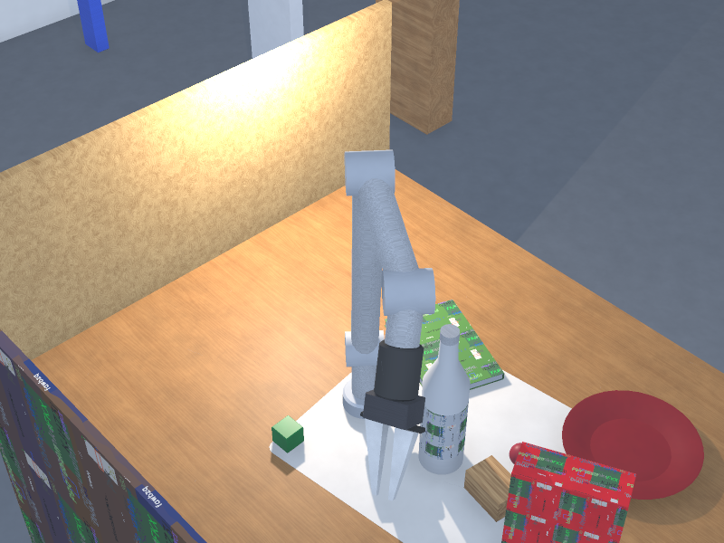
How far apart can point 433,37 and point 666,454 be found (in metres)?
2.181

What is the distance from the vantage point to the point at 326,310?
83.35 inches

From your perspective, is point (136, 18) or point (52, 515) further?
point (136, 18)

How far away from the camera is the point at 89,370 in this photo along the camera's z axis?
6.559 ft

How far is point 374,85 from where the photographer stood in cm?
231.7

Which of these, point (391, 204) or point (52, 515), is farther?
point (52, 515)

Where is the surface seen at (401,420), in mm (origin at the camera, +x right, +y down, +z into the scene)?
(51, 193, 1408)

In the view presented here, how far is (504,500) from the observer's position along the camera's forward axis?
5.652 feet

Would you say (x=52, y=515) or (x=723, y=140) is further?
(x=723, y=140)

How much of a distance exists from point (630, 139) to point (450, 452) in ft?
7.989

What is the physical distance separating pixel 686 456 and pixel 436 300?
56.5cm

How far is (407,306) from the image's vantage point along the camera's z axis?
1391 mm

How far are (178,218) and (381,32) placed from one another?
57.6cm

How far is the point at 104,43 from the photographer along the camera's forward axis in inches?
173.17

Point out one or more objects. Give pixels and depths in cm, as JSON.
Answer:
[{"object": "cube", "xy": [288, 433], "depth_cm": 183.6}, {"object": "block", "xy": [489, 486], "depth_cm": 174.4}]

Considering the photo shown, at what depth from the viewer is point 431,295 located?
1.387m

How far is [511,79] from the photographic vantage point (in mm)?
4248

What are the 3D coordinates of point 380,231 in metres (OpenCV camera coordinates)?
(0.024, -0.053, 1.423)
